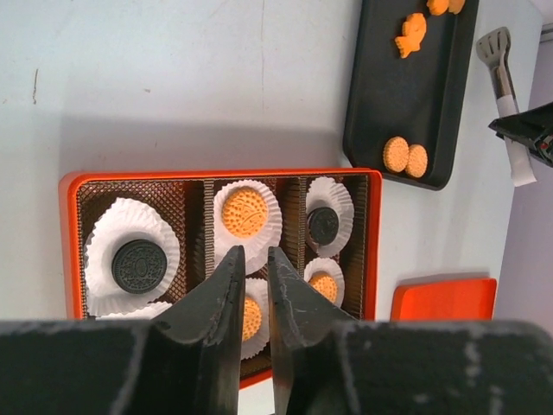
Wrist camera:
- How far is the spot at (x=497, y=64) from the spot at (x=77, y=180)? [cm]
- 58.3 centimeters
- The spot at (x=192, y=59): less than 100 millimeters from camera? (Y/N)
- N
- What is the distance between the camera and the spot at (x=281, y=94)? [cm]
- 39.8 centimeters
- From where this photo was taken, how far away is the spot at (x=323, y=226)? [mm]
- 433 millimeters
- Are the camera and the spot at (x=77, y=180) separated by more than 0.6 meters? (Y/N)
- N
